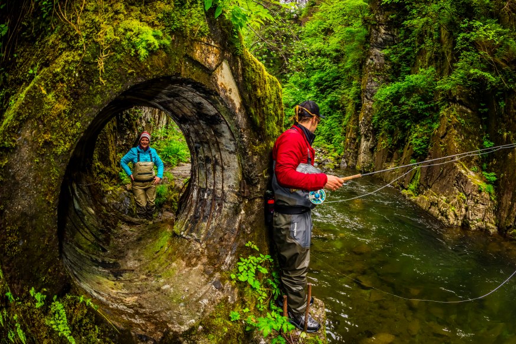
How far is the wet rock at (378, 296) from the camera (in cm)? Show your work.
Edges: (369, 295), (386, 295)
Real size ≈ 33.4 cm
Apparent size = 386 - 369 = 17 px
Focal length ≈ 290 px
Depth = focal length × real size / apparent size = 290 × 33.4 / 17 = 569.8 cm
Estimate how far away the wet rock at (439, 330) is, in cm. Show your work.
Edges: (427, 323), (451, 335)
Real size ≈ 44.0 cm
Apparent size = √((451 - 427)² + (335 - 323)²) = 27 px
Depth = focal length × real size / apparent size = 290 × 44.0 / 27 = 472.6 cm
